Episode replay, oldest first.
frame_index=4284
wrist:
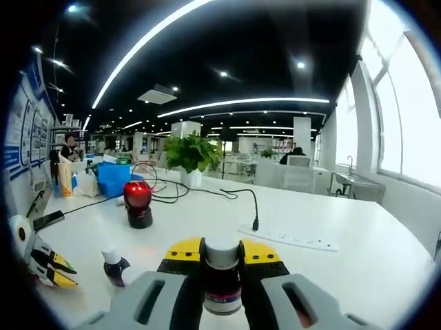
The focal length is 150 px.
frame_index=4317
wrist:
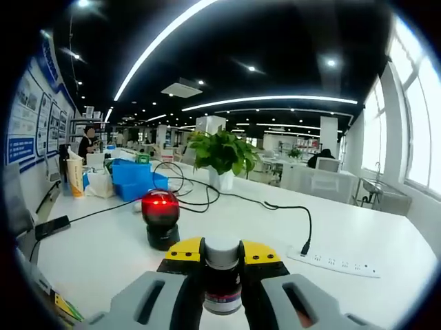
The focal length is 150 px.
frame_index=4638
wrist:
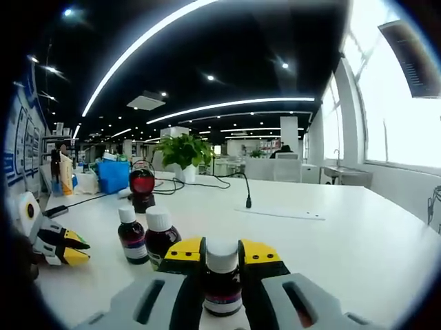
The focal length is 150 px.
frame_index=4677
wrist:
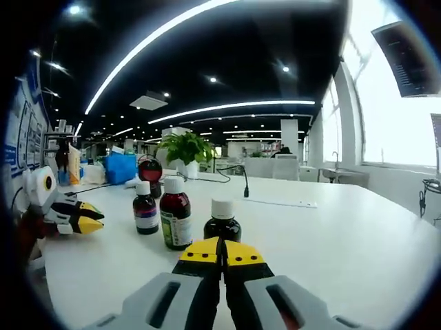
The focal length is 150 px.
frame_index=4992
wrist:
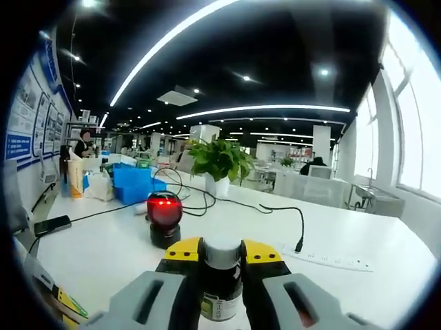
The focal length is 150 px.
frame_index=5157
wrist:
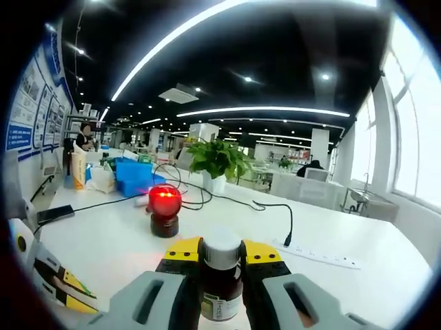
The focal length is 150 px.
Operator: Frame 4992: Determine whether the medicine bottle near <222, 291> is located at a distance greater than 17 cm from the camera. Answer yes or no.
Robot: No
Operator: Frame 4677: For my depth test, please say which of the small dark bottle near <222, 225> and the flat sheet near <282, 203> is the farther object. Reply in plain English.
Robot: The more distant is the flat sheet.
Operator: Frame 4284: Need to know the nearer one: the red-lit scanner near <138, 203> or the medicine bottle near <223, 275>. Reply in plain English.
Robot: It looks like the medicine bottle is nearer.
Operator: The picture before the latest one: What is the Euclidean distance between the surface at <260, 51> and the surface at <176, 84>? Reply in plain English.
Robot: ~241 cm
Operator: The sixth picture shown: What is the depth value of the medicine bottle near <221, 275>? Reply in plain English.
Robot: Somewhere near 9 cm.
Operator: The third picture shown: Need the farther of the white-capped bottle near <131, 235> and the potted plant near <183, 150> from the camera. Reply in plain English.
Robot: The potted plant, by depth.
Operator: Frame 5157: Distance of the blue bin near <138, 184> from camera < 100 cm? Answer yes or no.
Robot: Yes
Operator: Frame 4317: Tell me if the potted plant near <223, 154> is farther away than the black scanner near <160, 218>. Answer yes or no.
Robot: Yes
